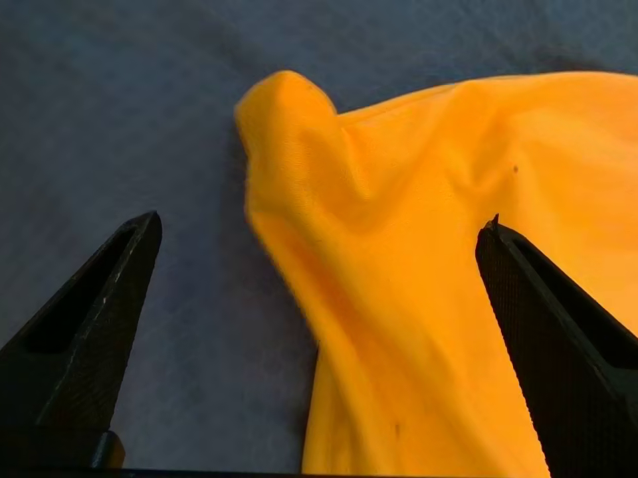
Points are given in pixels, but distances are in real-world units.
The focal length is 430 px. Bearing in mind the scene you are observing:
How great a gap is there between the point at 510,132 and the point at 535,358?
0.349 feet

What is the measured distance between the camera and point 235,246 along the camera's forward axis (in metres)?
0.15

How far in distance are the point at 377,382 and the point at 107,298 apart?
106mm

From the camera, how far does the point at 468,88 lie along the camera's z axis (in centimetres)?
16.2

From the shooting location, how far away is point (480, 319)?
0.558 feet

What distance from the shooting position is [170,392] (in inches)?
5.81

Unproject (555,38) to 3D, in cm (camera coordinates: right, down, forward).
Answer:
(9.4, -8.0, 18.0)

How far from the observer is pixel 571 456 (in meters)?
0.08

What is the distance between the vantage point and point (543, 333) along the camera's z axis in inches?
3.61

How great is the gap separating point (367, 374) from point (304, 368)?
0.88 inches

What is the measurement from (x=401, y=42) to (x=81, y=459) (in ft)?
0.54

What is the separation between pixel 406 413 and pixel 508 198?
0.297 feet

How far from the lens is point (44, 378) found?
66 millimetres

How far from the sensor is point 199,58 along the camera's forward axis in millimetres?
154

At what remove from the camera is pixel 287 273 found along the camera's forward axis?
0.490ft

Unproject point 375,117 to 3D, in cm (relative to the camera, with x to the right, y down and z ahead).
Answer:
(2.0, -4.3, 15.6)

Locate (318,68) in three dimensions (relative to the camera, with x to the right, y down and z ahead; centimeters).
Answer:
(-0.1, -6.3, 16.1)

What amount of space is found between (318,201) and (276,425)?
0.08 m
